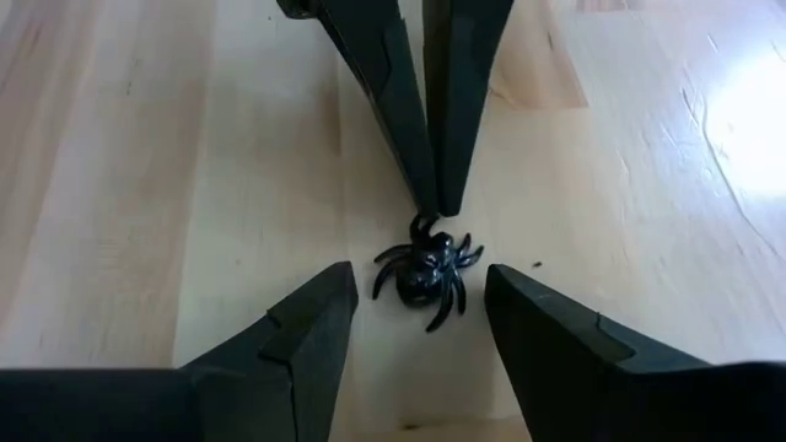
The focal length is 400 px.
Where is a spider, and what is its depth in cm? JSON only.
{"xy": [426, 262], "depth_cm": 9.9}
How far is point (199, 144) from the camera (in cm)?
11.1
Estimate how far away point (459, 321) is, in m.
0.095
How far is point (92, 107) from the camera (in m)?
0.114
